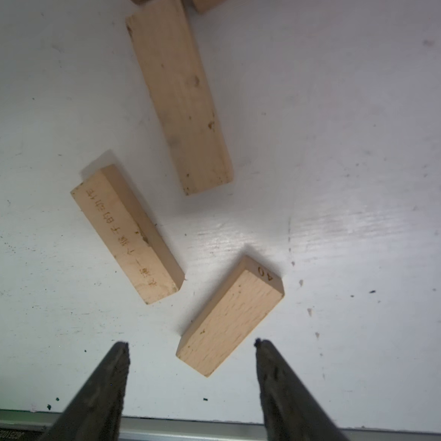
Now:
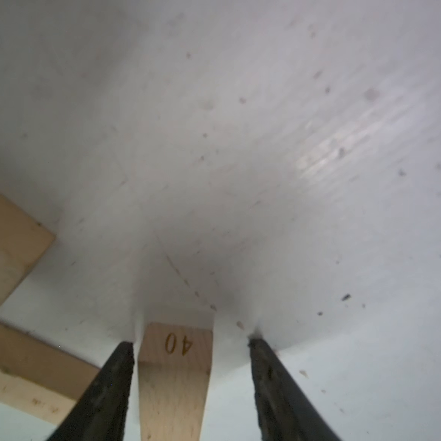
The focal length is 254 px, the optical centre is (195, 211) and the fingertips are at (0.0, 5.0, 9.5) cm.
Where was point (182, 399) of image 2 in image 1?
[250, 309]
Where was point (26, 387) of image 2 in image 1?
[149, 257]
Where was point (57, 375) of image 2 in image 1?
[165, 261]
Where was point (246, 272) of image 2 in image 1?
[327, 249]
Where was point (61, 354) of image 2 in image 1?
[167, 250]
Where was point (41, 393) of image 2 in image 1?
[155, 266]
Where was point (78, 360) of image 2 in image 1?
[174, 260]
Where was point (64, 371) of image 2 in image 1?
[168, 261]
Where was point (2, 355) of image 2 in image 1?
[145, 229]
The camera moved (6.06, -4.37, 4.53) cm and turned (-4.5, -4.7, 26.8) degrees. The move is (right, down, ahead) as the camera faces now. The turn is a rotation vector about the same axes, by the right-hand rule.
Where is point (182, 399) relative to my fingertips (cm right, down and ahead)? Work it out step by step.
Match in image 1: (250, 309)
Lens distortion: small
Without the rotation = (250, 309) rotated by (4.5, 4.7, -26.8) degrees = (304, 250)
Shift in y = 250 - 399 = -149 px
Pixels from centre = 250 - 211 = 39 px
Depth = (focal length * move down - pixels from centre * move ahead) / shift = (254 * (-4.37) - 39 * 4.53) / (-149) = (-1109.98 - 176.67) / (-149) = -1286.65 / (-149) = 8.6 cm
Right of the camera ~ -0.4 cm
Down from the camera ~ 6.0 cm
Offset = (right, down, depth) - fingertips = (-0.4, 6.0, 8.6) - (0.0, 5.0, 9.5) = (-0.4, 1.0, -0.9) cm
Would the fingertips close on that exact spot? yes
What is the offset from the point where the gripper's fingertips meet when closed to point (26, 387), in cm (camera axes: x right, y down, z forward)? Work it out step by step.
Match in image 1: (149, 257)
Lens distortion: small
Without the rotation = (149, 257) rotated by (4.5, 4.7, -26.8) degrees = (190, 248)
Shift in x = 190 - 26 = 164 px
Pixels from centre = 190 - 195 = -5 px
Depth = (focal length * move right - pixels from centre * move ahead) / shift = (254 * 6.06 - (-5) * 4.53) / 164 = (1539.24 - (-22.65)) / 164 = 1561.89 / 164 = 9.5 cm
Right of the camera ~ -6.3 cm
Down from the camera ~ 6.2 cm
Offset = (right, down, depth) - fingertips = (-6.3, 6.2, 9.5) - (0.0, 5.0, 9.5) = (-6.3, 1.2, 0.0) cm
Would the fingertips close on that exact spot? no
